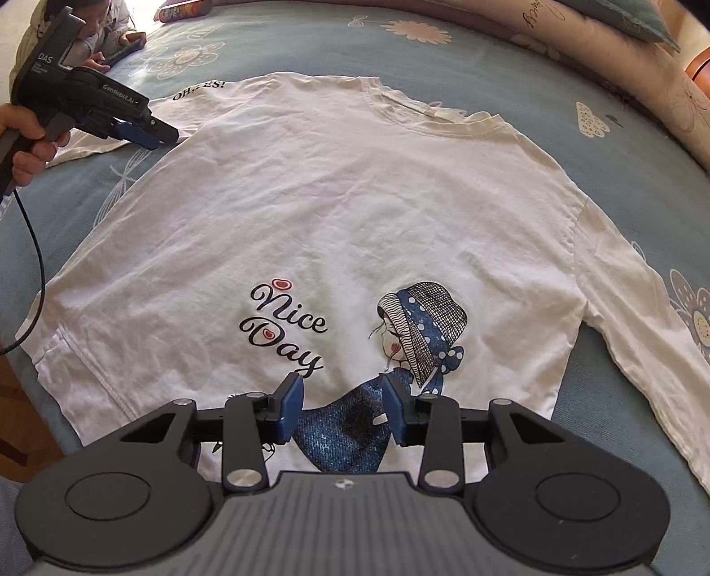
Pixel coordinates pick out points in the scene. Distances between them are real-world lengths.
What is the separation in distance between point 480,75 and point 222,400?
0.572 m

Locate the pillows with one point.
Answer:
[625, 28]

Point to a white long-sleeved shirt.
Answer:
(337, 211)

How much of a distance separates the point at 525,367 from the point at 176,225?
32.1 centimetres

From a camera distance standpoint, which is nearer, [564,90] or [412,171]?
[412,171]

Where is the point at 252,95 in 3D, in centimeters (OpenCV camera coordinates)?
(-13.6, -26.5, 38.6)

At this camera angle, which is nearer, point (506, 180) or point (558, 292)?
point (558, 292)

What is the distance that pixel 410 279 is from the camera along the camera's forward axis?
250 millimetres

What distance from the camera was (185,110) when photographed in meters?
0.376

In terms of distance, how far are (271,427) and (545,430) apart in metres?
0.077

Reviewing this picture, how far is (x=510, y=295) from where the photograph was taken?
0.796 ft

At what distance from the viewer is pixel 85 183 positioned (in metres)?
0.321

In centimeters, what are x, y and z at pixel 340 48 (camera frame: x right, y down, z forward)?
(-2.0, -42.0, 47.3)

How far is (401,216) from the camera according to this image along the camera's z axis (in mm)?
280

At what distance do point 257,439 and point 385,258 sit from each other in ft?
0.666

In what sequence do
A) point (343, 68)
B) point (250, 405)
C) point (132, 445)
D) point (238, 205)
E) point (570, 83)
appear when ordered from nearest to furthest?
1. point (132, 445)
2. point (250, 405)
3. point (238, 205)
4. point (343, 68)
5. point (570, 83)

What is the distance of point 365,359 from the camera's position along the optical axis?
0.221 m

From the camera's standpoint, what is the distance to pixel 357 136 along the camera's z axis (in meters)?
0.338

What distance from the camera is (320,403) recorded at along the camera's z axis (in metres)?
0.208

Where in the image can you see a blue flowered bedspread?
(625, 185)
